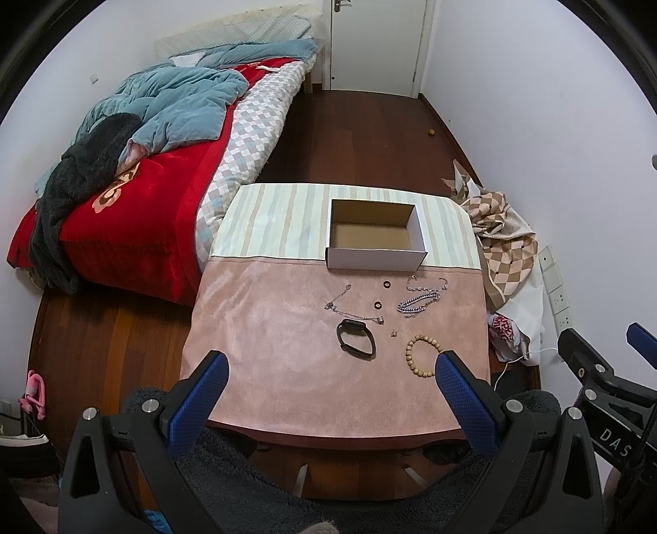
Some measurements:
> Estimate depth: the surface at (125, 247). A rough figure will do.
0.51 m
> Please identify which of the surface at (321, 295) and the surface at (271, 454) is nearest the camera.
The surface at (321, 295)
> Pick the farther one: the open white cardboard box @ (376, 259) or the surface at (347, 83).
The surface at (347, 83)
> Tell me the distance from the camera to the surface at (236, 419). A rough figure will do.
0.34 m
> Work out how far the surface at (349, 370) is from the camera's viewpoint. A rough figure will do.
0.39 m
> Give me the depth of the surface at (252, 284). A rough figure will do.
0.46 m
